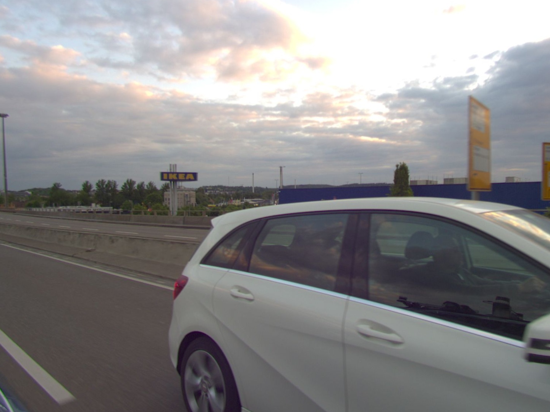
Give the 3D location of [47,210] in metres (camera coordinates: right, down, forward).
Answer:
(-31.23, 0.60, 55.54)

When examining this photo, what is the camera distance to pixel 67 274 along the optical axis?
9600 mm

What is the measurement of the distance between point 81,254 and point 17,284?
15.6 feet

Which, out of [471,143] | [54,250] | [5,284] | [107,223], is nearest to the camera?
[5,284]

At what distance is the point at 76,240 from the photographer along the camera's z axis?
14917mm

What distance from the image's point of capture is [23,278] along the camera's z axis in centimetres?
902

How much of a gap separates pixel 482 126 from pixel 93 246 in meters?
15.5

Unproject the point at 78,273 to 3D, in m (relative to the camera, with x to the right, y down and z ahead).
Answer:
(-4.74, 1.61, 9.70)

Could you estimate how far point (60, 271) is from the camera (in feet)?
33.1

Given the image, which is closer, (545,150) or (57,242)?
(57,242)

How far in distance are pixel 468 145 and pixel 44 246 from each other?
17.3 metres

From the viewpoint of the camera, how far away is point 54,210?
53733 millimetres

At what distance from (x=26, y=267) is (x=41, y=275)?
169 cm

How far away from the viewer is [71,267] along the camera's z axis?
10692 mm

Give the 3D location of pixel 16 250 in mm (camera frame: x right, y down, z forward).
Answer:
(-10270, 1722, 16127)

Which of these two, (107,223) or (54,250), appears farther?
(107,223)

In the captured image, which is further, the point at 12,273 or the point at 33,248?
the point at 33,248

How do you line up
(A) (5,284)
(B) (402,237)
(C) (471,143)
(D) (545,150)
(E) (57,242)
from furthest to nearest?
1. (D) (545,150)
2. (E) (57,242)
3. (C) (471,143)
4. (A) (5,284)
5. (B) (402,237)

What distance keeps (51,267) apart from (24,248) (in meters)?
7.49

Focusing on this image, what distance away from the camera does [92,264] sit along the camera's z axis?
11401mm

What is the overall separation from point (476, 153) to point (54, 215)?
53.5 metres

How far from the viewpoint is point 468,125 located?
13593 millimetres

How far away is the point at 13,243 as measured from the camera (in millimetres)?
19340
